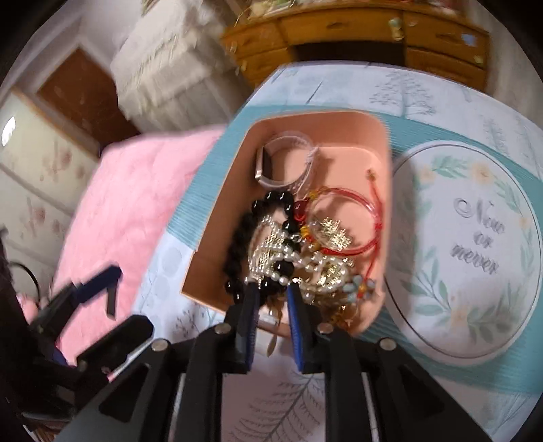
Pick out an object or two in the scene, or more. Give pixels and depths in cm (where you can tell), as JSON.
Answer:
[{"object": "pink tray", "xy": [386, 190], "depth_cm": 10.9}, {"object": "pearl necklace", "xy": [292, 254]}, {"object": "black bead bracelet", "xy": [244, 238]}]

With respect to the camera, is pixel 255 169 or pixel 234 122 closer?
pixel 255 169

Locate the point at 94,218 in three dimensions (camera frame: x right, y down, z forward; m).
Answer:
(-0.954, -0.083, 0.803)

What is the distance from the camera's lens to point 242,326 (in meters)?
0.079

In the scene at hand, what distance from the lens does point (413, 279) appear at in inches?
4.81

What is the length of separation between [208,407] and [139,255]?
554mm

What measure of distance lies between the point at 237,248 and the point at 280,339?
0.279 ft

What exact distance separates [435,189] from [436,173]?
17mm

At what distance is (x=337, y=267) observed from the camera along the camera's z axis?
0.442 feet

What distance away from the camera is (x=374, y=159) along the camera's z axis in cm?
16.5

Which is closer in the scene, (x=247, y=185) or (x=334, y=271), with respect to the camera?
(x=334, y=271)

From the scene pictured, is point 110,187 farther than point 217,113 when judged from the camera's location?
No

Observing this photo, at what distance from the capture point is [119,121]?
2061 millimetres

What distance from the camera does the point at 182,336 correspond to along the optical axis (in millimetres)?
182

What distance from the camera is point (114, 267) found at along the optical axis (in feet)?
0.469

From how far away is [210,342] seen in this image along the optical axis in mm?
68

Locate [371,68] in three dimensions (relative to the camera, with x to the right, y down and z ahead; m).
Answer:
(0.156, -0.262, 0.222)

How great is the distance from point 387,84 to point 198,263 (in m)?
0.317
